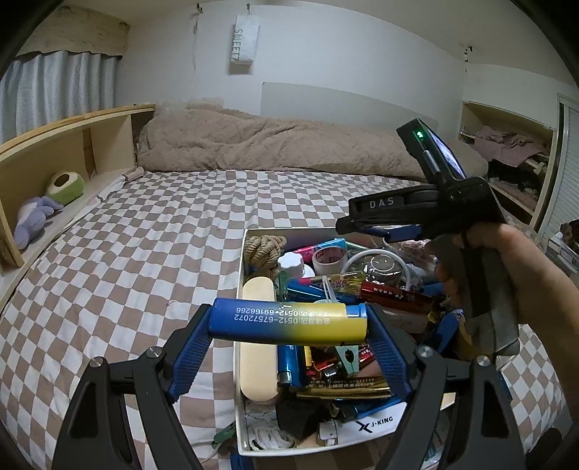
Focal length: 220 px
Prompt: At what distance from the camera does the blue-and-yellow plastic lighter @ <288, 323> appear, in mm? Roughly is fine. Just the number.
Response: 97

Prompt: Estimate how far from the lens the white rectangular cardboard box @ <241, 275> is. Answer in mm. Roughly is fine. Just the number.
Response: 232

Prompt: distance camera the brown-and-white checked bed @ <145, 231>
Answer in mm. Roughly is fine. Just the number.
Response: 445

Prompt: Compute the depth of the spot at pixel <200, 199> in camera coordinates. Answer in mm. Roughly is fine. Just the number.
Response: 607

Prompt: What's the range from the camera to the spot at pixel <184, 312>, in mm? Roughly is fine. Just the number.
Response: 296

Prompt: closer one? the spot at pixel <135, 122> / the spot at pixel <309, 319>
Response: spot at pixel <309, 319>

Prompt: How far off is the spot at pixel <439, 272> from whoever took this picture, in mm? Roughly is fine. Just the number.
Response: 155

